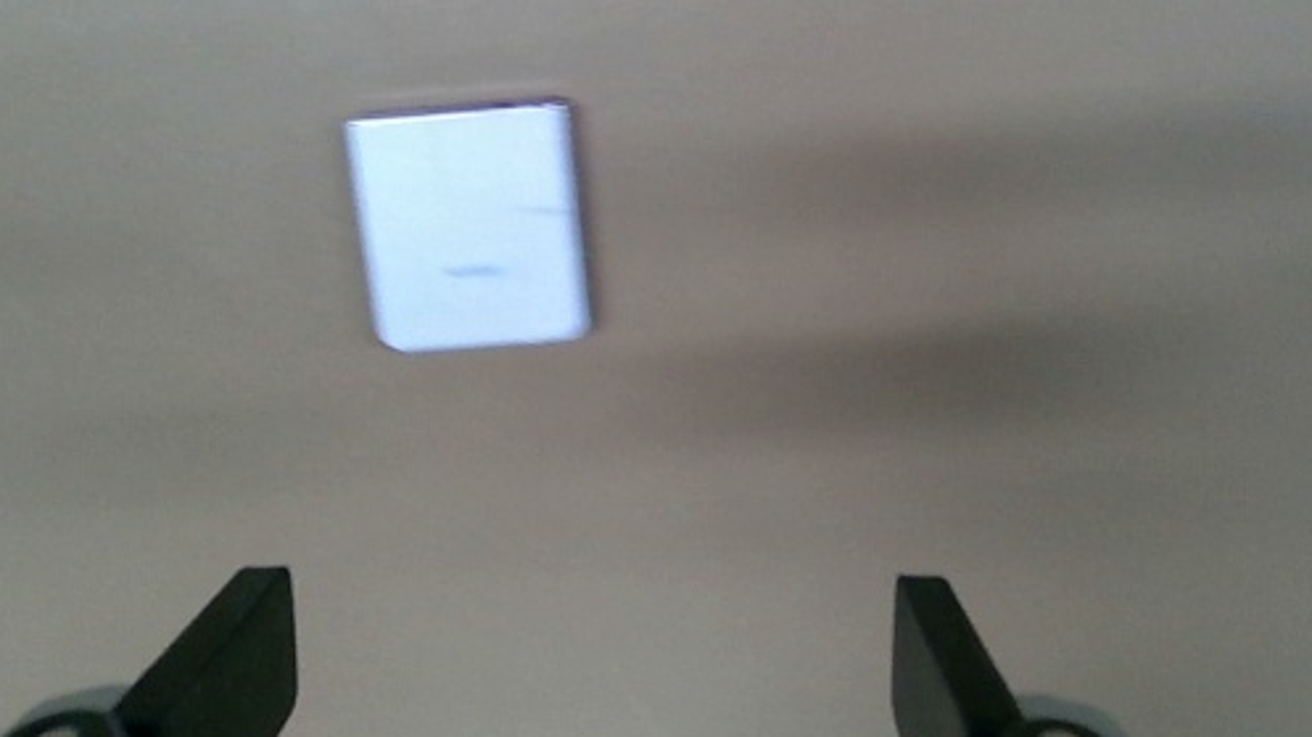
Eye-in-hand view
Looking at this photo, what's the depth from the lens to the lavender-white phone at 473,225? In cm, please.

About 36.2 centimeters.

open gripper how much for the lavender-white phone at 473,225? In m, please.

I'd say 0.081 meters.

